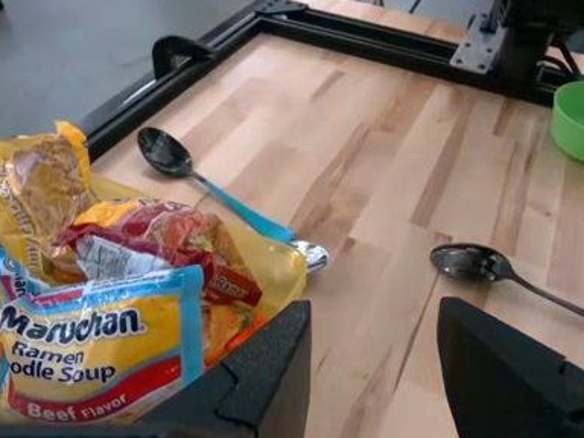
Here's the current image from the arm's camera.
approach-axis distance from the fingertips to the Maruchan ramen noodle soup packet near <101, 336>	11.6 cm.
sideways offset of the blue spoon handle near <250, 215> from fingertips	Left 8.5 cm.
the blue spoon handle near <250, 215> camera range	45.6 cm.
